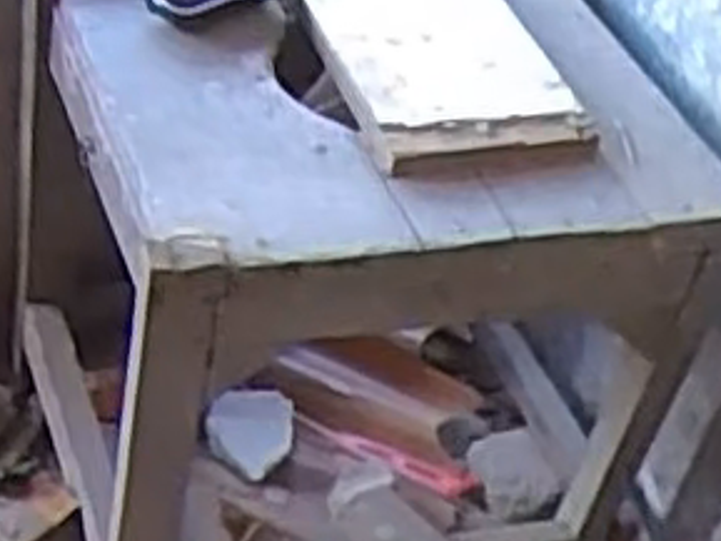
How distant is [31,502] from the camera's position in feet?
4.00

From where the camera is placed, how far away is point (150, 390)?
1.02 m

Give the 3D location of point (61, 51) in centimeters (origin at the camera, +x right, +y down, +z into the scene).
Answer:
(-22.0, -16.2, 111.2)

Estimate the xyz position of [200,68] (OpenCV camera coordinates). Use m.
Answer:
(-0.114, -0.144, 1.087)

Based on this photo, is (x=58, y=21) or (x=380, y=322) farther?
(x=58, y=21)

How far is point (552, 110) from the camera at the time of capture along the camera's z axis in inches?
42.68

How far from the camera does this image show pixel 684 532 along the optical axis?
1266 mm

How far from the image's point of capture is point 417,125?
3.409ft

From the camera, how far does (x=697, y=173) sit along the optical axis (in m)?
1.05

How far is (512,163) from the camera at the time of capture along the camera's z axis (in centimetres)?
103.7

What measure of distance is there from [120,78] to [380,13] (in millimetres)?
199

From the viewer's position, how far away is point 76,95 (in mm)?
1095

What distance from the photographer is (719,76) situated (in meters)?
1.12

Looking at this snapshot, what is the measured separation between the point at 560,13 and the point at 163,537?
1.627ft

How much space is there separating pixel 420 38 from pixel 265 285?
0.26m

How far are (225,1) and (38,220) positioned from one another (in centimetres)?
30.0

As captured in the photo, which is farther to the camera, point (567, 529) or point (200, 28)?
point (567, 529)

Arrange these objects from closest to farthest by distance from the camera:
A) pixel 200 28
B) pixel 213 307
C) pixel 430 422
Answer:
pixel 213 307 < pixel 200 28 < pixel 430 422

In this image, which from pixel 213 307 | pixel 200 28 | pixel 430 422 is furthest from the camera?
pixel 430 422

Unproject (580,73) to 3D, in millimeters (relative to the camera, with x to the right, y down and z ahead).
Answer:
(161, -145, 1141)

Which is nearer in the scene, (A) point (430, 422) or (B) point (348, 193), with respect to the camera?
(B) point (348, 193)

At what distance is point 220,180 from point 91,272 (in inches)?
13.98

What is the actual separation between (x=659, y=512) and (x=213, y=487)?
37.9 cm
